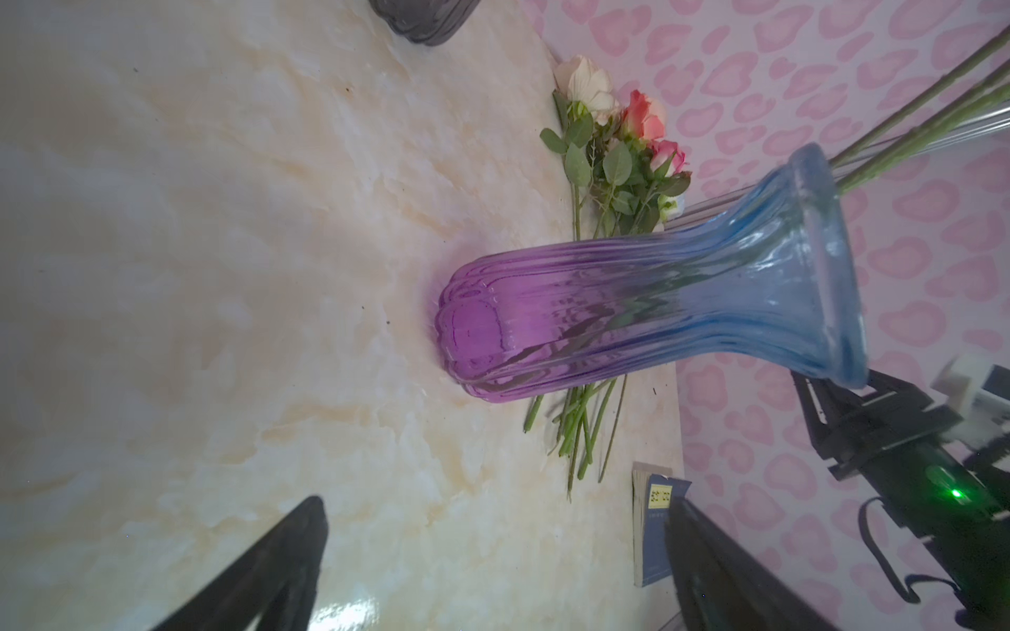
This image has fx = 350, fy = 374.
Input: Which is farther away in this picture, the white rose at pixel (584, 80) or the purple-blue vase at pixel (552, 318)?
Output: That's the white rose.
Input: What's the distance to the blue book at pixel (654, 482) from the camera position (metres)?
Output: Close to 0.496 m.
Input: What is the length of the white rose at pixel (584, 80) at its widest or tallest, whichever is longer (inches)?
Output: close to 3.8 in
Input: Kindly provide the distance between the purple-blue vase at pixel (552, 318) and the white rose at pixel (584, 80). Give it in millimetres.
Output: About 399 mm.
